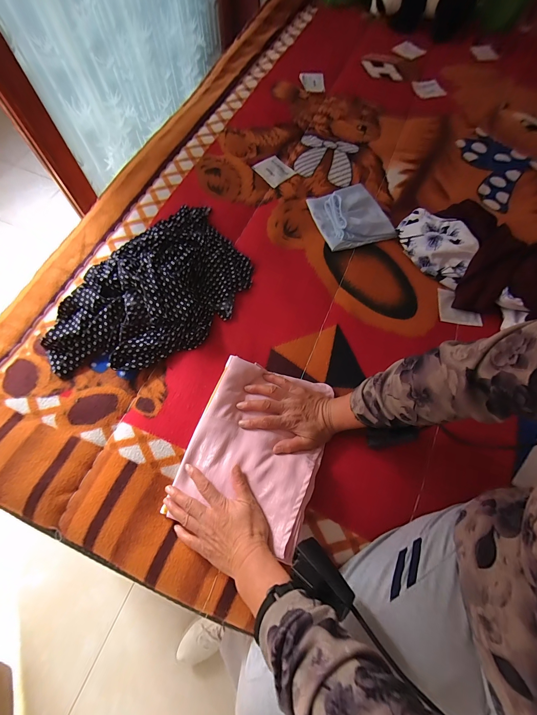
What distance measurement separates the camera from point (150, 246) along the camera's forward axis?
0.506 m

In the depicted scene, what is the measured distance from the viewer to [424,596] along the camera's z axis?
1.029ft

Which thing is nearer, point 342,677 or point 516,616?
point 342,677

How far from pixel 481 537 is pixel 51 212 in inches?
64.72

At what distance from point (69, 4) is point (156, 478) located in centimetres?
97.8

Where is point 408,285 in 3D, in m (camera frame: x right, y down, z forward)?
(0.273, -0.140, 0.559)

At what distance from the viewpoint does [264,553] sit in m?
0.326

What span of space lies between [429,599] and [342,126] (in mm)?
942

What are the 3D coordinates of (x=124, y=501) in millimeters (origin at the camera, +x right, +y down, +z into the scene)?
(-204, 203, 404)

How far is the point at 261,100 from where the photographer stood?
2.445 feet

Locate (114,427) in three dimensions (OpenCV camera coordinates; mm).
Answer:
(-239, 109, 446)

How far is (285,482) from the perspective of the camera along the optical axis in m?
0.392

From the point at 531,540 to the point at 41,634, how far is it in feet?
3.431

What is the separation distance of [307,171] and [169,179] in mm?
314

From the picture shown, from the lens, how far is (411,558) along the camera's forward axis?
1.143 feet

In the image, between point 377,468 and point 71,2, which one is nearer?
point 377,468

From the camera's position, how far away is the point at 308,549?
306 millimetres

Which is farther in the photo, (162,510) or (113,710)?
(113,710)

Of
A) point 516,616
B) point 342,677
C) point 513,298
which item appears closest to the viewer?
point 342,677

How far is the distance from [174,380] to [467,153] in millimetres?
899

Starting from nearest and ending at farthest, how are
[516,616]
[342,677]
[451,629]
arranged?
[342,677] → [516,616] → [451,629]

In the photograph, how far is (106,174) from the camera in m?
0.847

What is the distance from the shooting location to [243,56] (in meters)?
0.760
